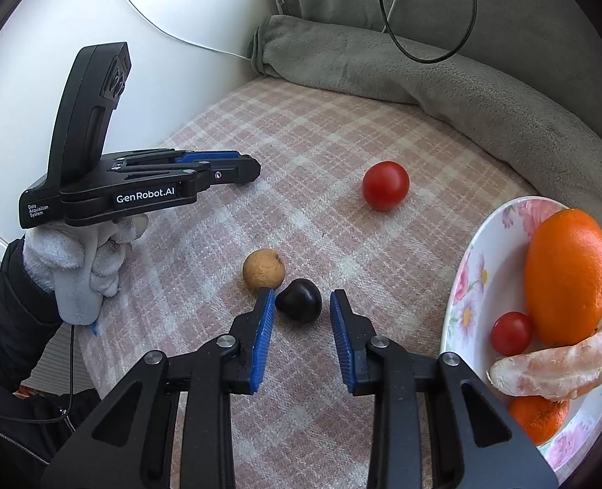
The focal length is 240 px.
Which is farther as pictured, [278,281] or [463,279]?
[278,281]

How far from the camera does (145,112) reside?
10.15 inches

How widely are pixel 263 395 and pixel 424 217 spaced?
0.151 meters

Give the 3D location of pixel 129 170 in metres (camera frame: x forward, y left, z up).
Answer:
(0.118, 0.108, 0.045)

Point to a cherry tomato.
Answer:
(511,333)

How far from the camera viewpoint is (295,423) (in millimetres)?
104

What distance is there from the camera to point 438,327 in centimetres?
11.5

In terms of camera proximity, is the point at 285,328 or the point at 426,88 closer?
the point at 285,328

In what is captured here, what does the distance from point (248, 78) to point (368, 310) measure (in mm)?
388

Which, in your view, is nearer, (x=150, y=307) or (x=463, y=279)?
(x=463, y=279)

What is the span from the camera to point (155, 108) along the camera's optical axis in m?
0.266

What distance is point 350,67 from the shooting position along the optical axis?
0.214m

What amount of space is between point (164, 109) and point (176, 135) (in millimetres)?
59

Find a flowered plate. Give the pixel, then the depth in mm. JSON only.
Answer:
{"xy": [471, 284], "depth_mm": 94}

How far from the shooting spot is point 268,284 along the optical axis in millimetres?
130

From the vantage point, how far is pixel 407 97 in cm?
19.9

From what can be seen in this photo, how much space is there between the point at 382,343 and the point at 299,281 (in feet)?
0.201

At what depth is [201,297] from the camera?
0.496ft

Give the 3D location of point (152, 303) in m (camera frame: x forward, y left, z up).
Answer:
(0.156, 0.113, -0.046)

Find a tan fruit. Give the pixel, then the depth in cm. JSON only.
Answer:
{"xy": [263, 269], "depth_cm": 12.9}

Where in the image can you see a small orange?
(539,416)

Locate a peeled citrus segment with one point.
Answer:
[549,373]
